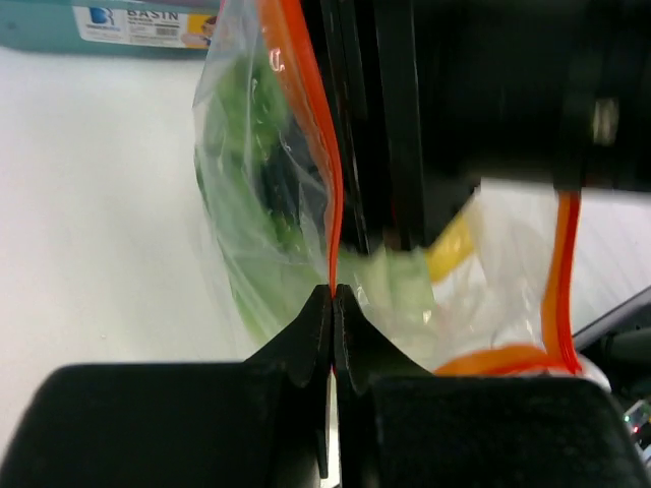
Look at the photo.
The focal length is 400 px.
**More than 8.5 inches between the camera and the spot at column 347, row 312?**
no

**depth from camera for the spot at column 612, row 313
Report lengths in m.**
about 0.438 meters

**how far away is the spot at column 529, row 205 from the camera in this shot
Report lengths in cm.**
about 46.0 centimeters

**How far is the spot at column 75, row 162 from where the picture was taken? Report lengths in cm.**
about 31.8 centimeters

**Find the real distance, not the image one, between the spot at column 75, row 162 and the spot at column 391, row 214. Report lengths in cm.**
about 29.9 centimeters

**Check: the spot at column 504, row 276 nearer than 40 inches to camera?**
yes

